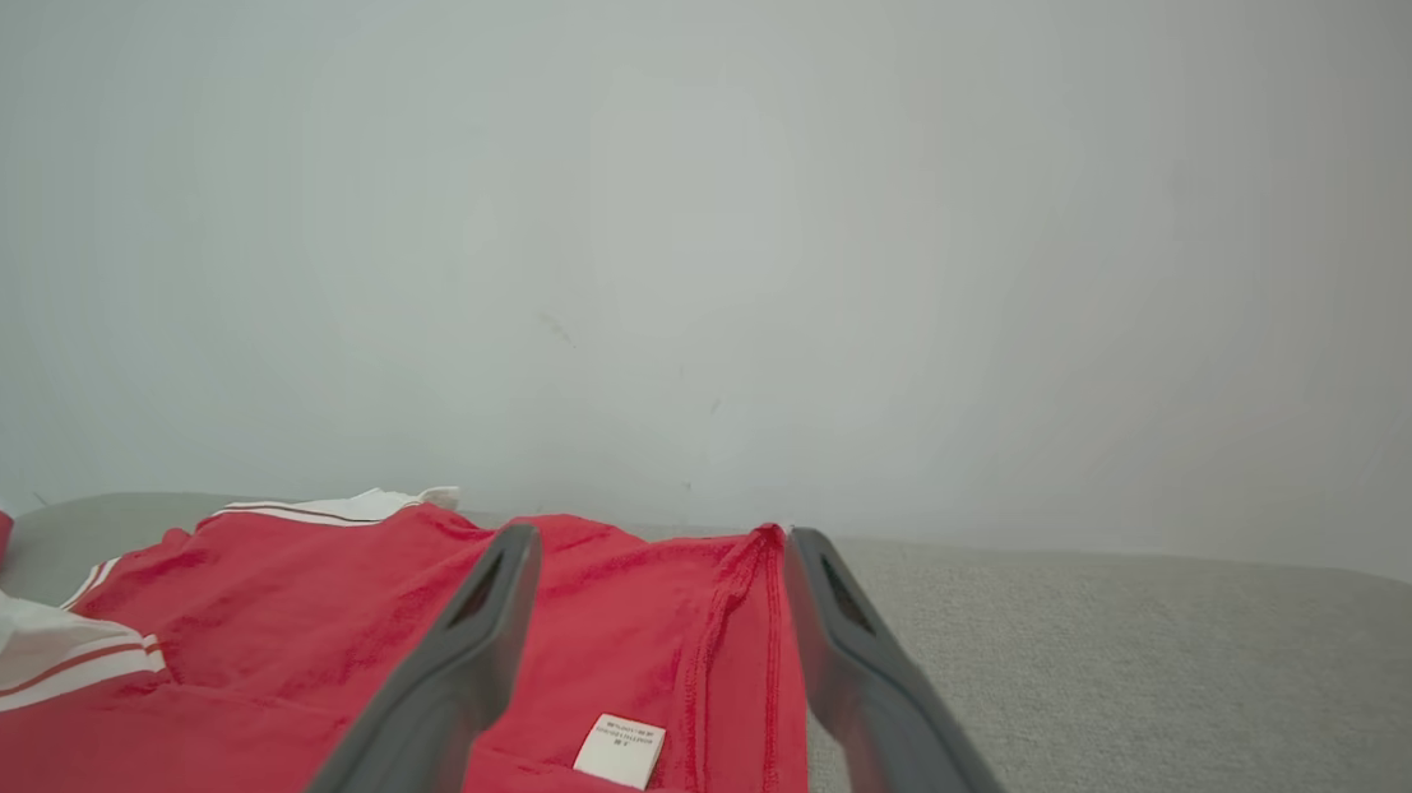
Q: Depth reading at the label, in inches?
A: approx. 8.9 in
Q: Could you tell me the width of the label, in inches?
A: approx. 1.1 in
